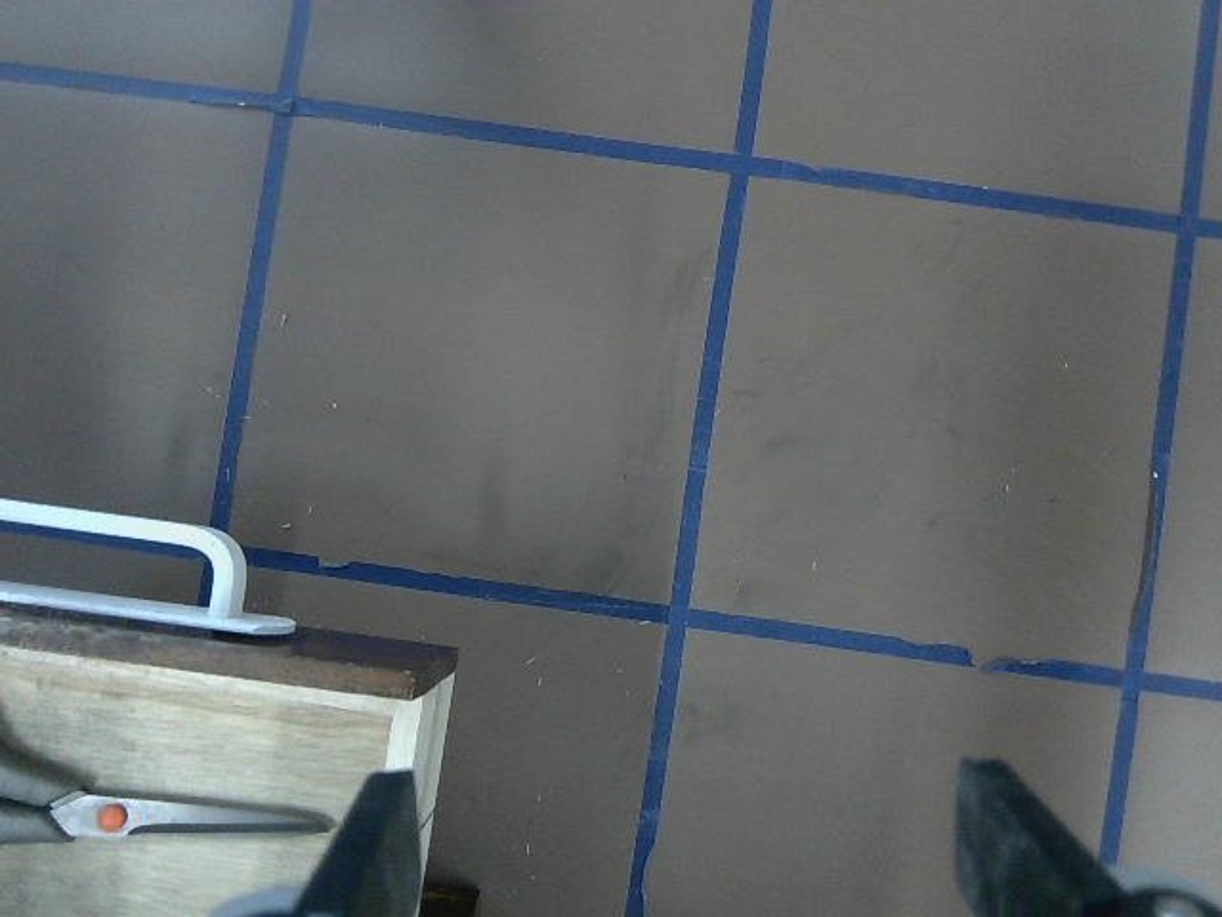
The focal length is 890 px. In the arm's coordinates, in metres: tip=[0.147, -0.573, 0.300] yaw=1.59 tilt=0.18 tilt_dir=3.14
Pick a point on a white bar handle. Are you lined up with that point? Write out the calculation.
White bar handle: at (222, 616)
Going straight down, the gripper lands at: (643, 619)
Error right in the image ≈ -0.149 m
Error up in the image ≈ 0.019 m
Image right, in the arm's axes = (cos(yaw), sin(yaw)) = (cos(1.59), sin(1.59)) = (-0.019, 1.000)
Image up, in the arm's axes = (-sin(yaw), cos(yaw)) = (-1.000, -0.019)
Move = error right × image right + error up × image up = -0.149 × (-0.019, 1.000) + 0.019 × (-1.000, -0.019) = (-0.016, -0.149) m
New position = tip + move = (0.147, -0.573) + (-0.016, -0.149) = (0.131, -0.722) m
Length of the move = √((-0.016)² + (-0.149)²) = 0.150 m
Lined up (within 0.02 m)? 0.150 ≥ 0.02, so no
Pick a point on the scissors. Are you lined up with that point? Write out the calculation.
Scissors: at (48, 807)
Going straight down, the gripper lands at: (643, 619)
Error right in the image ≈ -0.228 m
Error up in the image ≈ -0.054 m
Image right, in the arm's axes = (cos(yaw), sin(yaw)) = (cos(1.59), sin(1.59)) = (-0.019, 1.000)
Image up, in the arm's axes = (-sin(yaw), cos(yaw)) = (-1.000, -0.019)
Move = error right × image right + error up × image up = -0.228 × (-0.019, 1.000) + (-0.054) × (-1.000, -0.019) = (0.058, -0.227) m
New position = tip + move = (0.147, -0.573) + (0.058, -0.227) = (0.205, -0.800) m
Length of the move = √(0.058² + (-0.227)²) = 0.234 m
Lined up (within 0.02 m)? 0.234 ≥ 0.02, so no
